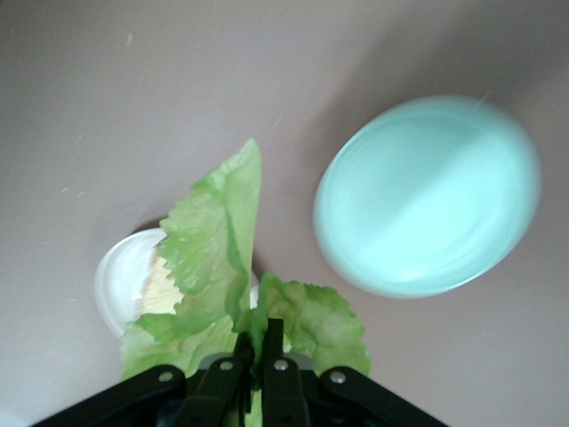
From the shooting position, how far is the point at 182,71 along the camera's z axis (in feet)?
1.079

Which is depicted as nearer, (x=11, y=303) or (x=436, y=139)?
(x=436, y=139)

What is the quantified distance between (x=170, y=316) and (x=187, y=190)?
0.726ft

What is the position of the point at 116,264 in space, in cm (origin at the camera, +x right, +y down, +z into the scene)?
(-20.1, 5.9, 40.5)

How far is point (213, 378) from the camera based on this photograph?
0.110 m

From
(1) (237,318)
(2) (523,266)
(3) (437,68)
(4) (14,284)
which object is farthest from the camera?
(4) (14,284)

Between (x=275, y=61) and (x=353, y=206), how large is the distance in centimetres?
16.0

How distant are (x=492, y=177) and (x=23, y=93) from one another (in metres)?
0.480

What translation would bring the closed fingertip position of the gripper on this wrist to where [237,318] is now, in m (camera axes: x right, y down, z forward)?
(-0.014, -0.006, 0.013)

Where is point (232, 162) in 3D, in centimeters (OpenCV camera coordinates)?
(-3.1, -3.0, 19.5)

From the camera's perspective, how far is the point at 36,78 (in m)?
0.346

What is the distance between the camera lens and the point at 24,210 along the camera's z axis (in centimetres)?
41.0

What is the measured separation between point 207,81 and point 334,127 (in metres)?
0.130

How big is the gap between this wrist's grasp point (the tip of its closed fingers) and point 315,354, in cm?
3.3

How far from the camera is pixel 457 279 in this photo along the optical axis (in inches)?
14.24

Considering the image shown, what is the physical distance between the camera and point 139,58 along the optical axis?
32.8 cm

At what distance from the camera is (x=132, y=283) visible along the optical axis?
42.1cm

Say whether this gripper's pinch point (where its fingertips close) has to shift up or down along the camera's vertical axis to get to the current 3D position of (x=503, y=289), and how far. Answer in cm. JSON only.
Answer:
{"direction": "down", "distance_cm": 2.5}

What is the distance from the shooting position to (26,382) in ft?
1.760

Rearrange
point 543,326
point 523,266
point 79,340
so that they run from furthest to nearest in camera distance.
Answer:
point 79,340
point 543,326
point 523,266

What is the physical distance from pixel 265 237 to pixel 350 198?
0.105m

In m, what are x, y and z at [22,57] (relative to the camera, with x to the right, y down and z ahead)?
(-0.262, -0.156, 0.339)

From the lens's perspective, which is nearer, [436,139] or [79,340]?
[436,139]

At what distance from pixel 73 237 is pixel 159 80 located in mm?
225

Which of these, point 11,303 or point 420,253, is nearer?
point 420,253

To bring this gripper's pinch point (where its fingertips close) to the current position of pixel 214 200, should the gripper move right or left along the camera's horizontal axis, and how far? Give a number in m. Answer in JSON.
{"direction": "left", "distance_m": 0.027}

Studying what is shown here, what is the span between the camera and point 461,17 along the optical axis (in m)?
0.288
